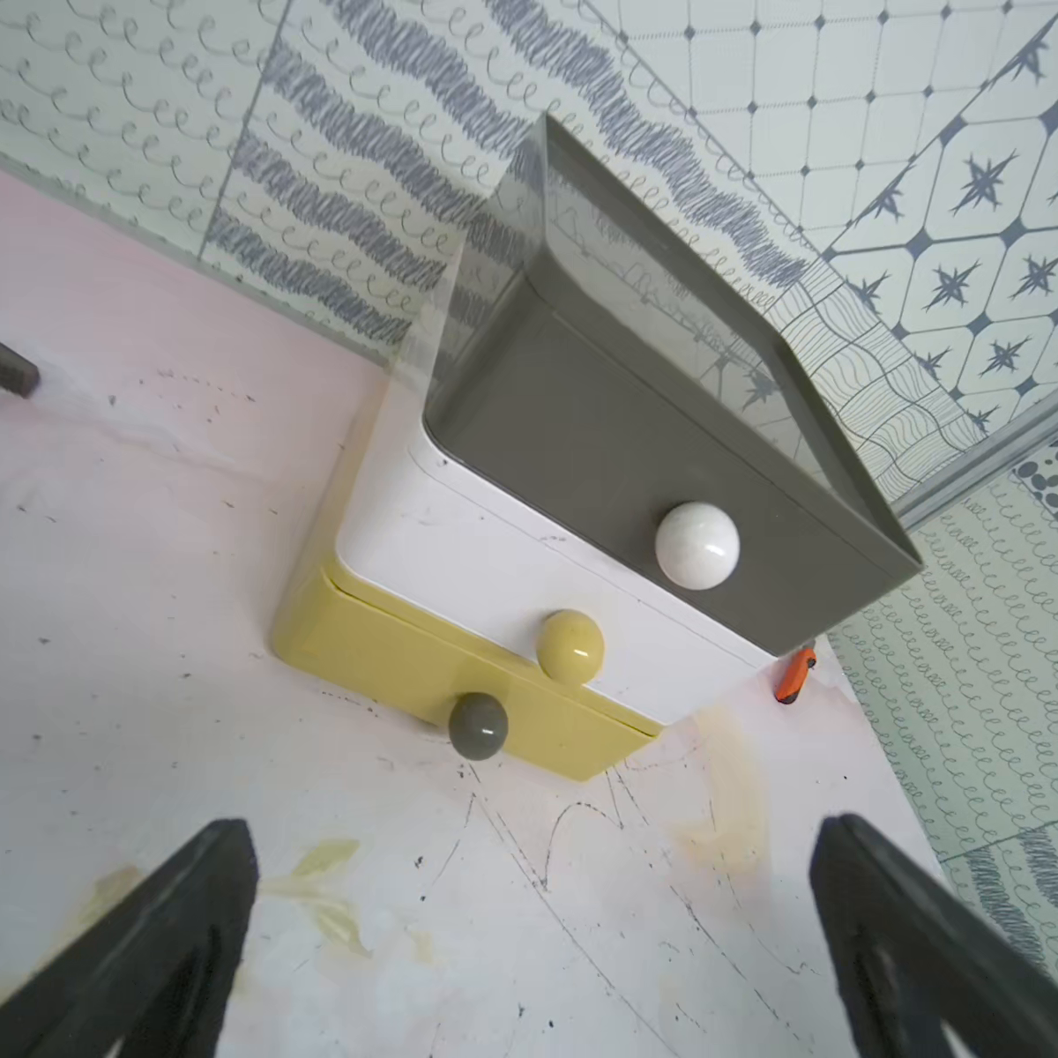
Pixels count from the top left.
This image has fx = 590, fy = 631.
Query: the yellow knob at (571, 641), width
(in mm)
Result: 28 mm.
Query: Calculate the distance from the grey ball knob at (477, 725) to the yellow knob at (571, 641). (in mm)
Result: 70 mm.
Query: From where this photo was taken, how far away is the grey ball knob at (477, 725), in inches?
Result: 10.8 in.
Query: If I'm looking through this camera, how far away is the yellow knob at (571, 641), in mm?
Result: 238 mm.
